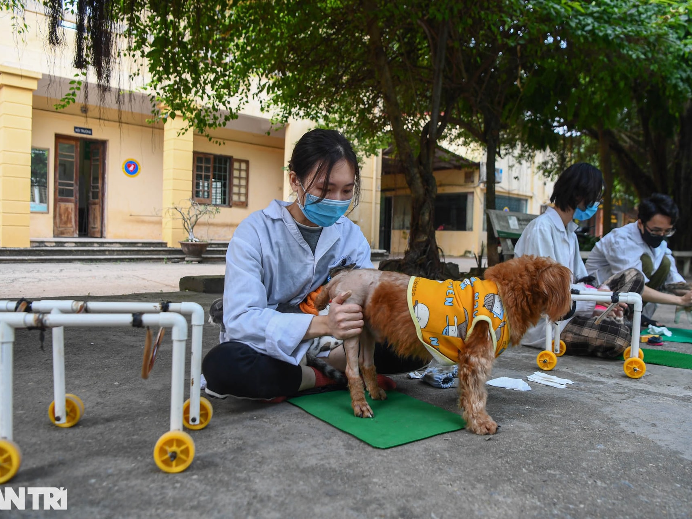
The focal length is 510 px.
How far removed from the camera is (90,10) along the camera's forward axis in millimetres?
3272

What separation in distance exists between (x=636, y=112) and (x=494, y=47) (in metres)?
7.39

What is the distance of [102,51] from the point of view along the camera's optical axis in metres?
3.36

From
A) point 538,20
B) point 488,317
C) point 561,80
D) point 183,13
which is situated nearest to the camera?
point 488,317

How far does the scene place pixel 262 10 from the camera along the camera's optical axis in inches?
235

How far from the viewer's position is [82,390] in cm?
266

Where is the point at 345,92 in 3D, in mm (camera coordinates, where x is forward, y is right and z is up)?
(8617, -13, 2823)

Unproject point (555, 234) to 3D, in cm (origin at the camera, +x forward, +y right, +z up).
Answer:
(371, 153, 18)

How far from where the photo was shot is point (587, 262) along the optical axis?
4.88m

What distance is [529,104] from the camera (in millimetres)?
8538

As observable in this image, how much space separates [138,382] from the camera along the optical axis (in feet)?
9.38

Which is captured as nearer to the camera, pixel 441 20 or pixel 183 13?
pixel 183 13

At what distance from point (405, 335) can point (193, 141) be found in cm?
1357

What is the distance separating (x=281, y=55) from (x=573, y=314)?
208 inches

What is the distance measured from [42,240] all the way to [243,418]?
40.7 ft

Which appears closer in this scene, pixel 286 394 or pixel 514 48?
pixel 286 394

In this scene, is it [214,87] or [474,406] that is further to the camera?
[214,87]

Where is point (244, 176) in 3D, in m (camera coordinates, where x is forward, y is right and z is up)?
(15.92, -3.18, 2.58)

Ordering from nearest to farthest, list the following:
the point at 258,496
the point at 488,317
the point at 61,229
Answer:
the point at 258,496, the point at 488,317, the point at 61,229

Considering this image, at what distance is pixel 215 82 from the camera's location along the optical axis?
653 cm

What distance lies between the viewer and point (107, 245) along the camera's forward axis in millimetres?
12940

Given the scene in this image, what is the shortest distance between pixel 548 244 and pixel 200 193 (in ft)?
43.0

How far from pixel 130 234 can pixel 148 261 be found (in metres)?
1.94
